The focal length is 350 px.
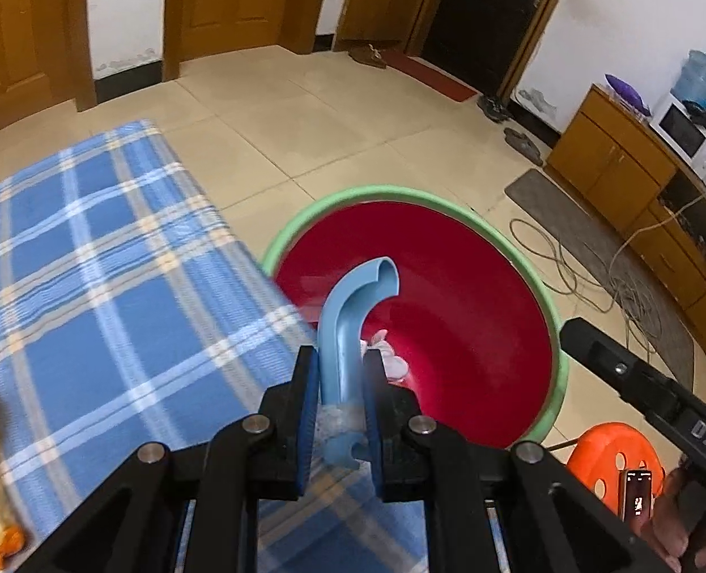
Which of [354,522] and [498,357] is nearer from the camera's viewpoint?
[354,522]

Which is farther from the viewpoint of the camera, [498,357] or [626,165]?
[626,165]

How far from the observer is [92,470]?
0.370ft

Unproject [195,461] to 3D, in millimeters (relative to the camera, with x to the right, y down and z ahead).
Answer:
(-36, 41, 68)

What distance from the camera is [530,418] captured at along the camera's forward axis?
212mm

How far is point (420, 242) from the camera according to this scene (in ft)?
1.08

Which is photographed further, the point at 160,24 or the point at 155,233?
the point at 160,24

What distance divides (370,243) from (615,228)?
1748 millimetres

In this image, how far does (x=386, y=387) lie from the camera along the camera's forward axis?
0.318ft

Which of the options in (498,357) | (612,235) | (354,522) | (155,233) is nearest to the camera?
(354,522)

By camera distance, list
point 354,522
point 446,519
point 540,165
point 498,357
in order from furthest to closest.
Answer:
point 540,165
point 498,357
point 354,522
point 446,519

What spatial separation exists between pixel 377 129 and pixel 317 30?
39.36 inches

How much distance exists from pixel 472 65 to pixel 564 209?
1.40m

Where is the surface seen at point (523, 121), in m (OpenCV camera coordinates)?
(1.177, -1.108, 1.979)

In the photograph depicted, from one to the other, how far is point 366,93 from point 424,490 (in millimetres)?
1871

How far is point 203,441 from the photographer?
0.460 ft

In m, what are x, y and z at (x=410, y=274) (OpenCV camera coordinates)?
(0.061, -0.012, 0.368)

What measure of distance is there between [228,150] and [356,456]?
120.7 centimetres

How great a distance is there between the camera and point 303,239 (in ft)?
0.87

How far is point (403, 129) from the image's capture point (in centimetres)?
147.4

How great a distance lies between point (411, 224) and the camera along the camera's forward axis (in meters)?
0.31

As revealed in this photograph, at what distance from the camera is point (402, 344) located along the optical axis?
46.2 cm
